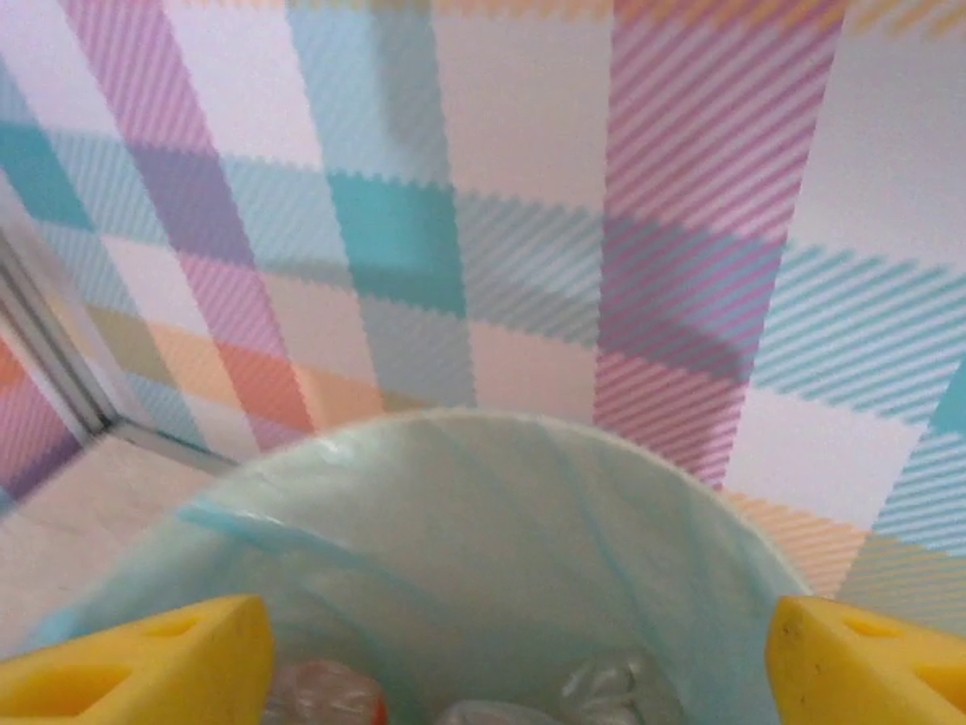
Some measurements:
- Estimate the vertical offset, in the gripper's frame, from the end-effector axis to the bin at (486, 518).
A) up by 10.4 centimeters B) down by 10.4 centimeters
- B
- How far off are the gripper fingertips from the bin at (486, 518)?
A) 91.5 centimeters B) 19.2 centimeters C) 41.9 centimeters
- B
